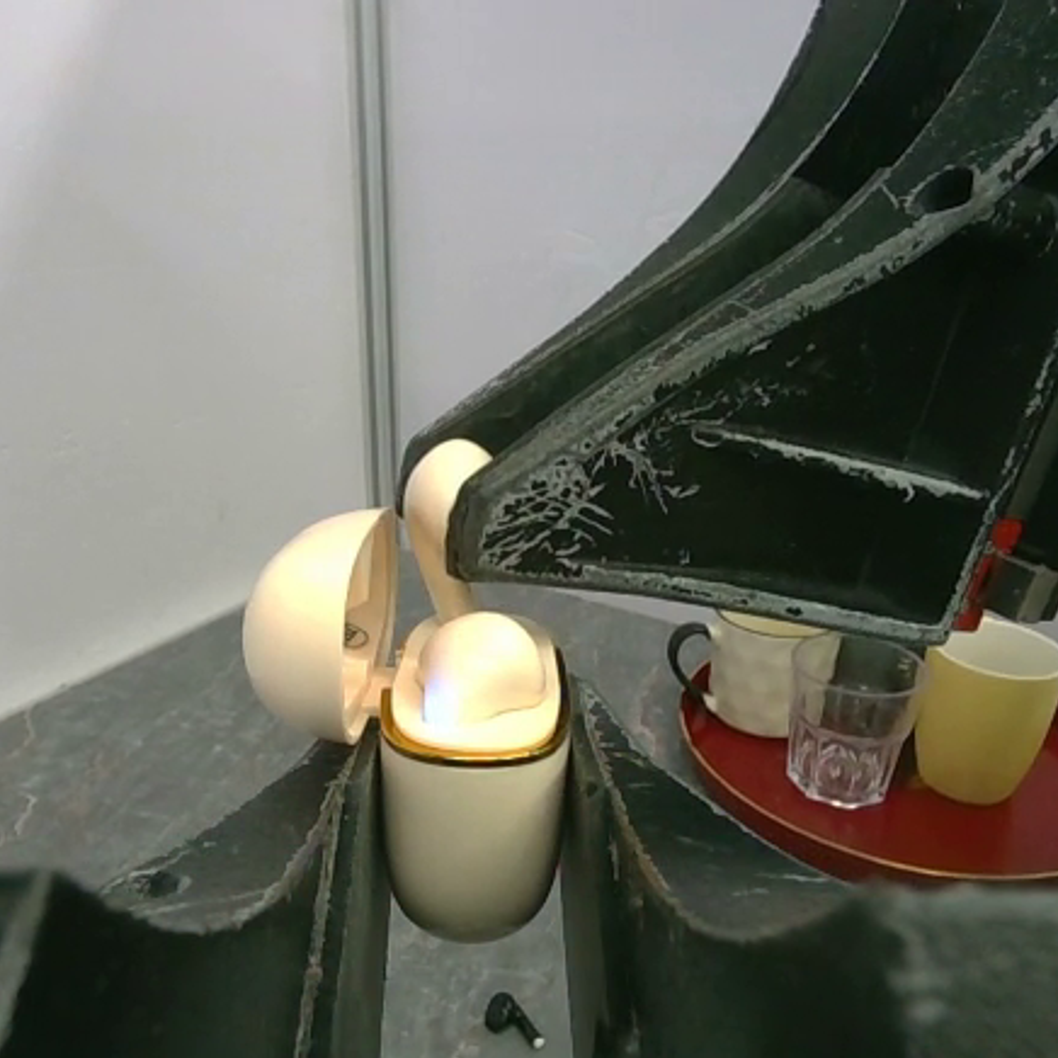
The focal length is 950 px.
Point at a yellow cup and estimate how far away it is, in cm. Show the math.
Pixel: (998, 678)
Edges: (926, 695), (1047, 729)
Span in pixels = √((1047 − 926)² + (729 − 695)²) = 126 px
Actual span ≈ 7.3 cm
Distance from the camera = focal length × actual span / span in pixels = 950 × 7.3 / 126 = 55.0 cm
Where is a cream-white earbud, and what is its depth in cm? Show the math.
Pixel: (481, 666)
Edges: (422, 682), (536, 651)
Span in pixels = √((536 − 422)² + (682 − 651)²) = 118 px
Actual span ≈ 1.4 cm
Distance from the camera = focal length × actual span / span in pixels = 950 × 1.4 / 118 = 11.3 cm
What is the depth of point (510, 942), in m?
0.51
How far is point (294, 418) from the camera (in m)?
0.94
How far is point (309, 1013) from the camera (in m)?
0.06
